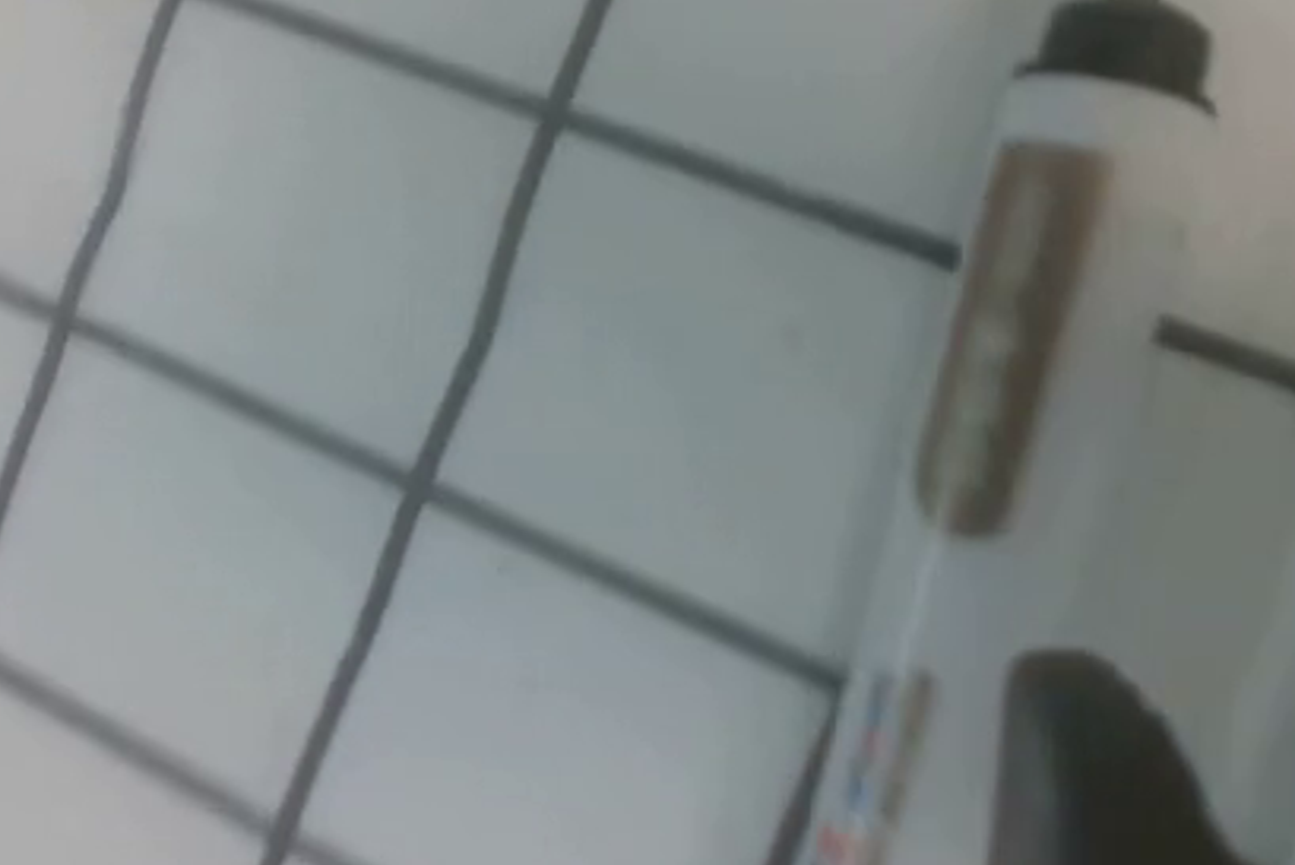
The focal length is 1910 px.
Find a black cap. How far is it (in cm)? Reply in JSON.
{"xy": [1128, 39], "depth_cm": 15.2}
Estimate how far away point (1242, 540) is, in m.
0.159
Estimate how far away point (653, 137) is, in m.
0.183
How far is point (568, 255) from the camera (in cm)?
18.6
